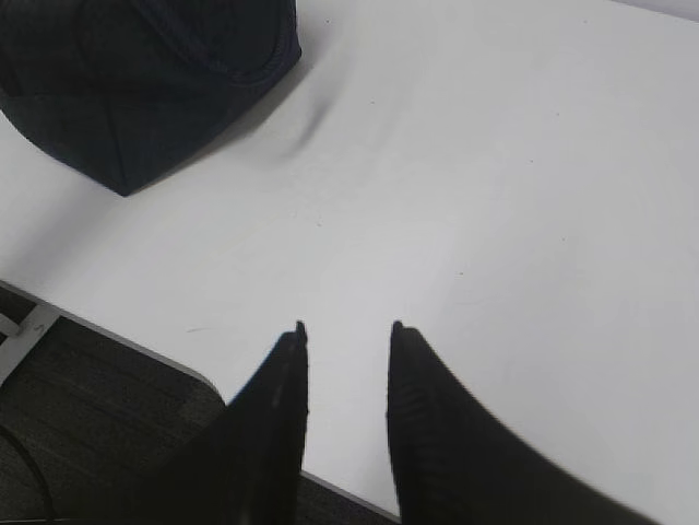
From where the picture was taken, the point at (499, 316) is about 37.5 cm away.
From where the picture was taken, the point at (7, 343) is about 118.2 cm away.
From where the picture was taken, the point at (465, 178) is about 45.3 cm away.
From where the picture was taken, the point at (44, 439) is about 108.0 cm away.
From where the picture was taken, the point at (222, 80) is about 41.3 cm away.
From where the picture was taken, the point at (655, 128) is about 48.7 cm away.
